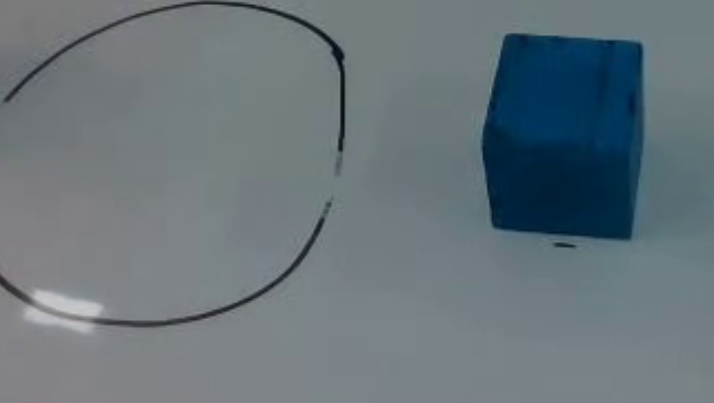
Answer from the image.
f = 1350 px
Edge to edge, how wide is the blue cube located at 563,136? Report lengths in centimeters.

About 5.1 cm.

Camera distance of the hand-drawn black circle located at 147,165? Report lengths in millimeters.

About 505 mm.

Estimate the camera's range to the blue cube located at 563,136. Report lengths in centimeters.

About 43.1 cm.

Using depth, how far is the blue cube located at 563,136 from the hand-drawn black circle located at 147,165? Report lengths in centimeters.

About 17.1 cm.

